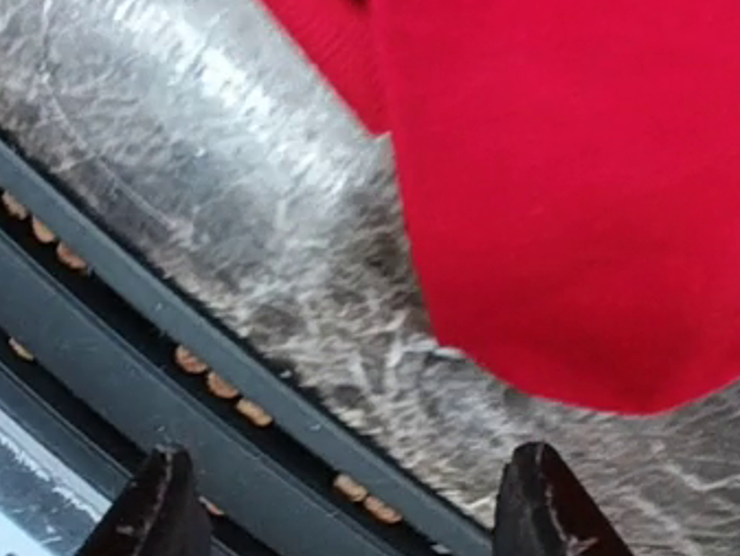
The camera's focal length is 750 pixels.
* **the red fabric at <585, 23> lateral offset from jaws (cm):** right by 3.4
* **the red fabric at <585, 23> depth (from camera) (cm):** 10.8
